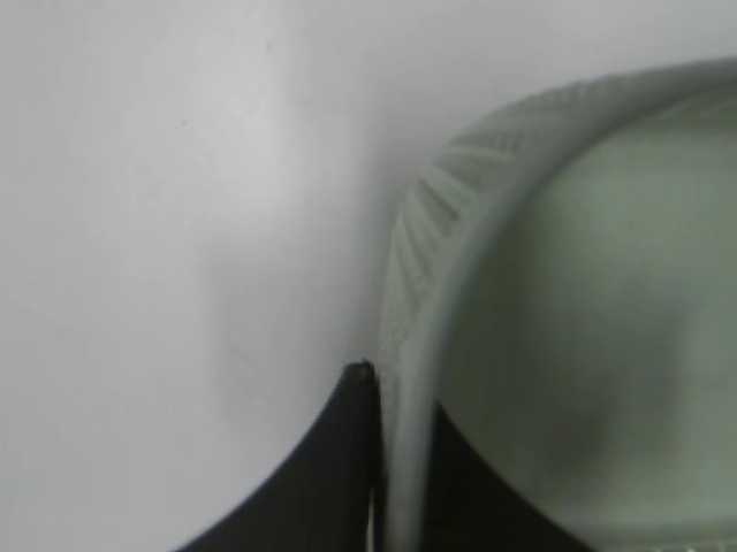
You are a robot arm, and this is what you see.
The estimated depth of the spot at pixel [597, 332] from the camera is 18.3 cm.
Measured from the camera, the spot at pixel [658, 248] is 18.0 cm away.
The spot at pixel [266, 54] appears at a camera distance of 17.7 cm.
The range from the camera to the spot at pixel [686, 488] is 19.7 cm.
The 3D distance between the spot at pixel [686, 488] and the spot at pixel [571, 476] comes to 4.2 cm.
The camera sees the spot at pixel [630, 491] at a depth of 19.5 cm.
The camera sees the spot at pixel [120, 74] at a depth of 17.6 cm.
